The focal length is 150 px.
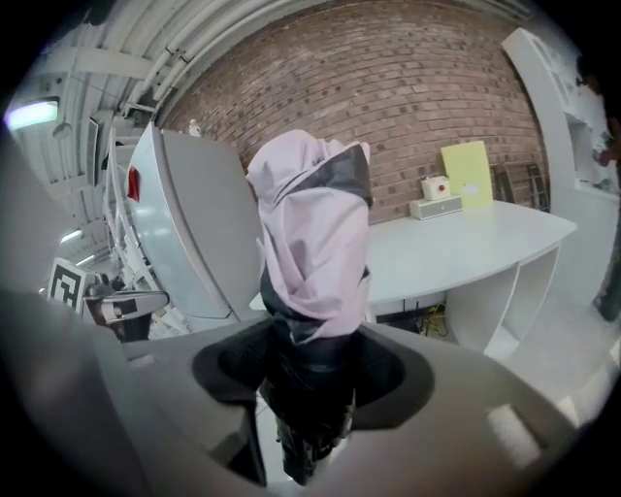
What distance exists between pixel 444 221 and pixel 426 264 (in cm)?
35.0

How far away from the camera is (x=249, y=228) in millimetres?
771

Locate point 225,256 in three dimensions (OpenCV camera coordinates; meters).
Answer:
(-0.372, 0.035, 0.580)

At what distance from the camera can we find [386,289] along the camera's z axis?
31.6cm

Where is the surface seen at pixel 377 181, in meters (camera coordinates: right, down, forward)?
(0.353, -0.360, 0.702)

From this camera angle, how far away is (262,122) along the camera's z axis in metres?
0.717

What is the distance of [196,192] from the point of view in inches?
19.13

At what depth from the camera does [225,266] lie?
567mm

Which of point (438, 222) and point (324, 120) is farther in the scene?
point (324, 120)

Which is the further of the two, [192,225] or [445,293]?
[445,293]

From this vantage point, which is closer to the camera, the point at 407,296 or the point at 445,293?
the point at 407,296

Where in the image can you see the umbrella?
[314,234]

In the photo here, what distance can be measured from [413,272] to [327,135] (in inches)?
30.58

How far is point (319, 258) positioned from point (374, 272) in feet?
1.241

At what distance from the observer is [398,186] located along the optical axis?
0.683 m

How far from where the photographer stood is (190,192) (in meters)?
0.458

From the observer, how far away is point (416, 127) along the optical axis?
53.5 cm

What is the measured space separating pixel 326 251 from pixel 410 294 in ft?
1.034
